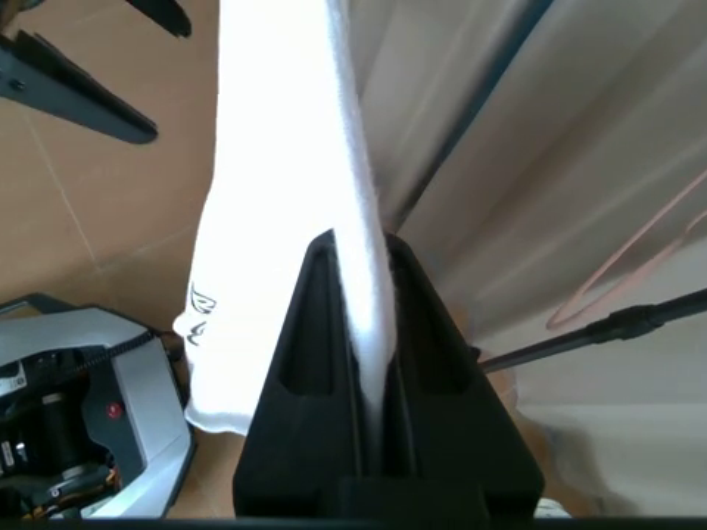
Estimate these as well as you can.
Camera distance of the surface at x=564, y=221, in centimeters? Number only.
94.4

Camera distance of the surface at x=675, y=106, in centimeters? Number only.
61.8

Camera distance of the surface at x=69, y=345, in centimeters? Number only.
90.1

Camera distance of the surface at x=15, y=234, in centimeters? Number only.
121.4

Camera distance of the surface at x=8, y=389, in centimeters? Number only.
88.0

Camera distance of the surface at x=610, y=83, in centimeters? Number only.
74.9

